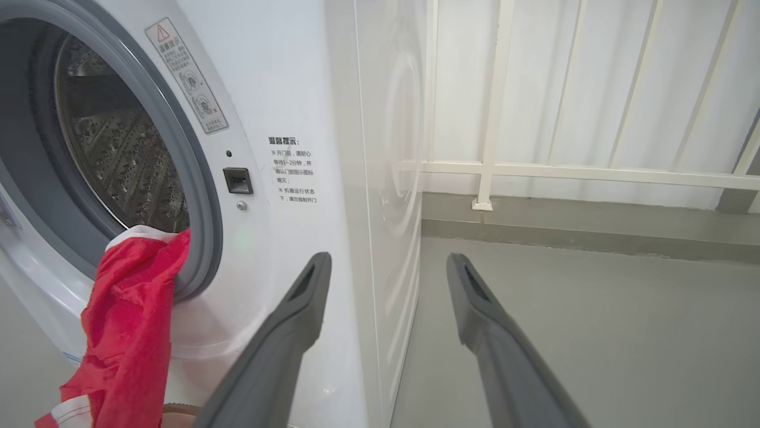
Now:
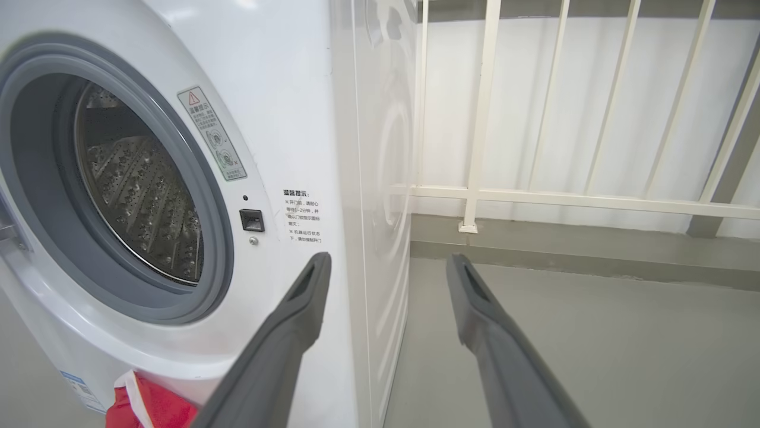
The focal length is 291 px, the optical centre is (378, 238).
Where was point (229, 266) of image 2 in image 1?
[218, 236]
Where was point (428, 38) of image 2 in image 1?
[440, 0]
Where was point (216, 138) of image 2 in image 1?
[191, 80]
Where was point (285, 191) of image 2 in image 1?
[270, 139]
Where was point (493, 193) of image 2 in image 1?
[509, 168]
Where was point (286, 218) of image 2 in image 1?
[274, 173]
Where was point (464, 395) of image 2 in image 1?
[478, 378]
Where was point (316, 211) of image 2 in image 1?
[308, 164]
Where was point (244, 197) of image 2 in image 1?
[228, 153]
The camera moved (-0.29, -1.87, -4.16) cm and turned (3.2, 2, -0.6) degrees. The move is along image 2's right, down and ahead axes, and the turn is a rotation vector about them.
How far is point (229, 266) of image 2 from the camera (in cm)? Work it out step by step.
Same point in image 1: (218, 236)
Lens distortion: small
Without the rotation = (218, 236) rotated by (-3.2, -2, 0.6) degrees = (204, 251)
Disparity in x = 204 - 229 = -25 px
Pixels from centre = 204 - 378 = -174 px
Depth = (focal length * move right - pixels from centre * move ahead) / disparity = (291 * (-0.29) - (-174) * (-4.16)) / (-25) = (-84.39 - 723.84) / (-25) = -808.23 / (-25) = 32.3 cm
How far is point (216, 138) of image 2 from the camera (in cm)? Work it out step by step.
Same point in image 1: (191, 80)
Lens distortion: small
Without the rotation = (191, 80) rotated by (-3.2, -2, 0.6) degrees = (184, 95)
Disparity in y = 95 - 138 = -43 px
Pixels from centre = 95 - 238 = -143 px
Depth = (focal length * move down - pixels from centre * move ahead) / disparity = (291 * (-1.87) - (-143) * (-4.16)) / (-43) = (-544.17 - 594.88) / (-43) = -1139.05 / (-43) = 26.5 cm
